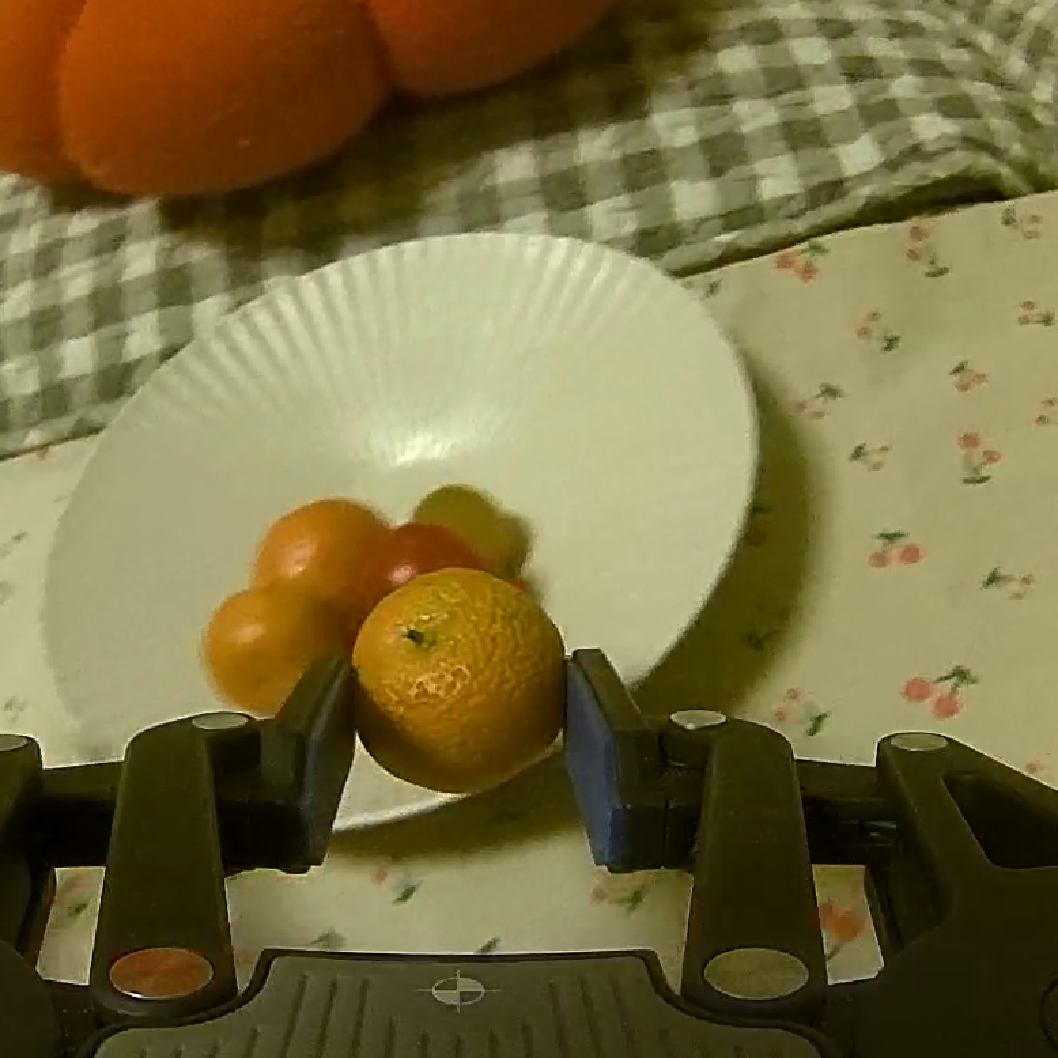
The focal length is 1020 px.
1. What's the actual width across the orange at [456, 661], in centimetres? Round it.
3 centimetres
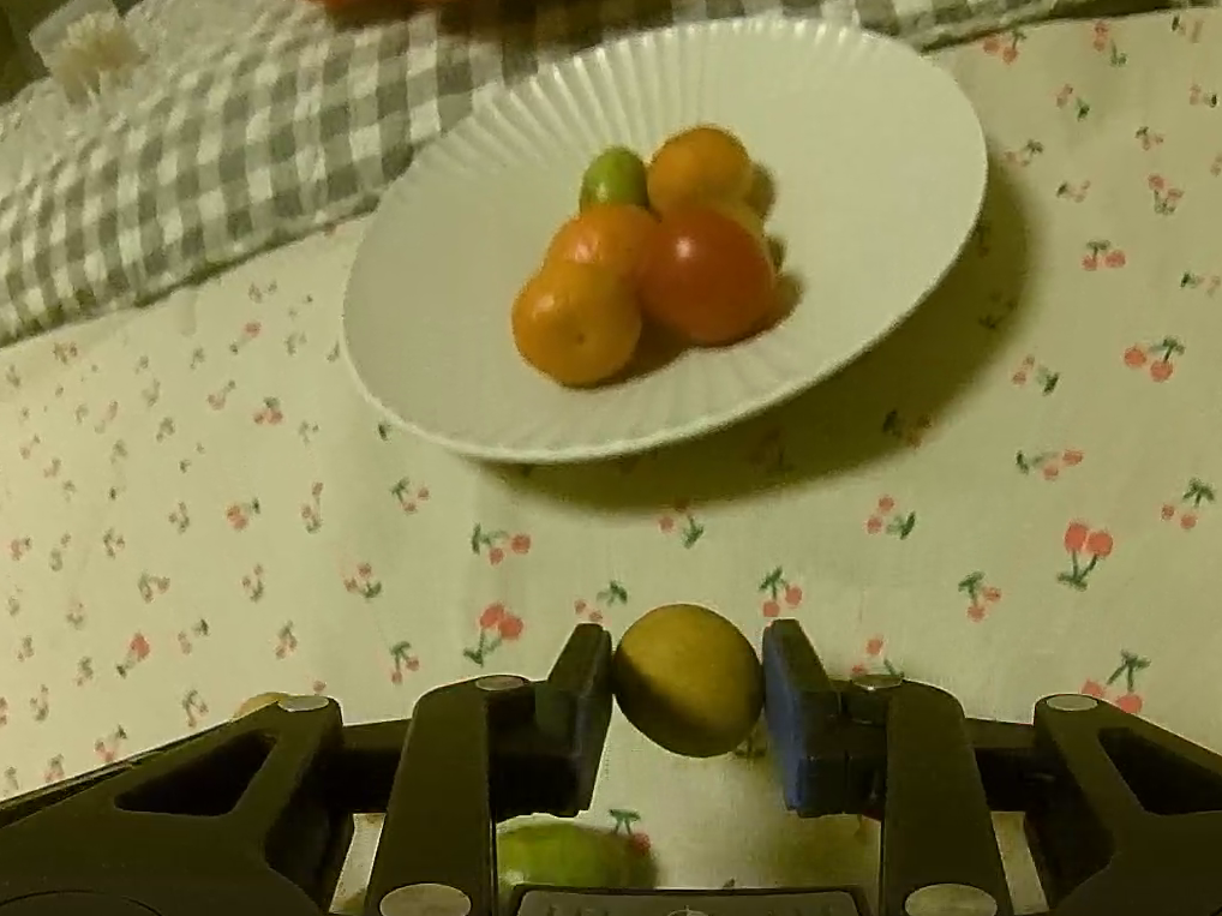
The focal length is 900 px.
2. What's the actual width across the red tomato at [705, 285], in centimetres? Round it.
4 centimetres
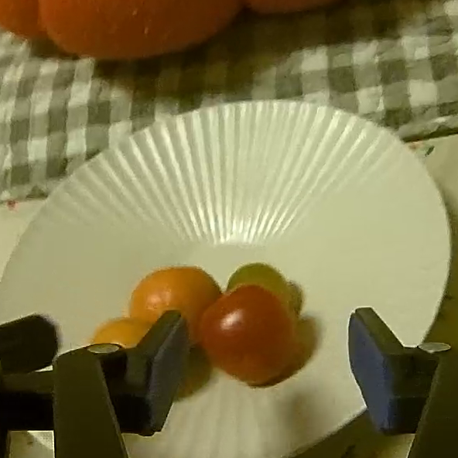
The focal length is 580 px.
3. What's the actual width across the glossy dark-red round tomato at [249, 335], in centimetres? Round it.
4 centimetres
